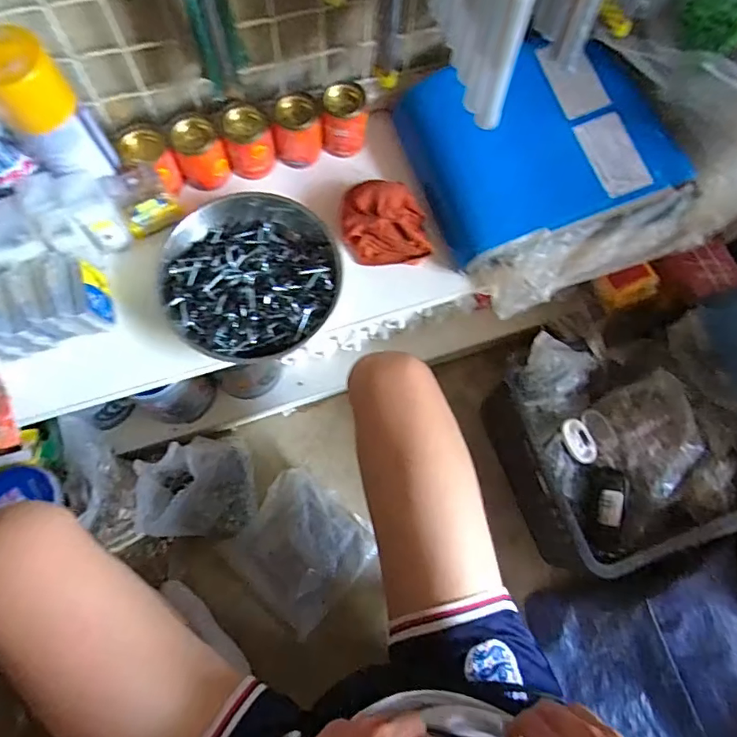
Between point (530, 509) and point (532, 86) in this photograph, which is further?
point (530, 509)

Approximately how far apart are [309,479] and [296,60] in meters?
0.606

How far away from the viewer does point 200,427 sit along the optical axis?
0.839 m

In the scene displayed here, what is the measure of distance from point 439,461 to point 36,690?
0.384 metres

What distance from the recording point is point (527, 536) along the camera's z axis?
0.829 metres

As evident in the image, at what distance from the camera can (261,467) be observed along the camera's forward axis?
33.32 inches

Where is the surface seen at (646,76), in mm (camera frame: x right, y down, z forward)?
(314, -330, 561)

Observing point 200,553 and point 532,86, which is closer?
point 532,86

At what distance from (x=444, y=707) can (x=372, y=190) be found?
20.83 inches

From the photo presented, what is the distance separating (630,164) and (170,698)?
2.325 ft

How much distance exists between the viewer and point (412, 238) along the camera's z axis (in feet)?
1.849

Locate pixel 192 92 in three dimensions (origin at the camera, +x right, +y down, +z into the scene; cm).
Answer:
(-20.3, -31.8, 57.2)

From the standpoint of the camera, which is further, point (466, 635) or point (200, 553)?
point (200, 553)

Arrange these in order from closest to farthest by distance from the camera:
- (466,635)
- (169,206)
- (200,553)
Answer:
(466,635)
(169,206)
(200,553)

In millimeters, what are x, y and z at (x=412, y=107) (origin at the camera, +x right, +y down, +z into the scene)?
(53, -319, 607)

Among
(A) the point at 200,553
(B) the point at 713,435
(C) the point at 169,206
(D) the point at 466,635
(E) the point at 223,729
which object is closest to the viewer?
(E) the point at 223,729

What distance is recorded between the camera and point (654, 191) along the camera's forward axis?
57.2 centimetres

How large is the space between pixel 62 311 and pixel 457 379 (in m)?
0.643

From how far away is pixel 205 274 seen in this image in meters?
0.538

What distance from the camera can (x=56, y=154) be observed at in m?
0.479

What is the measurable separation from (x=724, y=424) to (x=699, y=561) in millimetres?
198

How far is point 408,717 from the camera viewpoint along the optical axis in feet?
1.263

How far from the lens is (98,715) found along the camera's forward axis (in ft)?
1.235
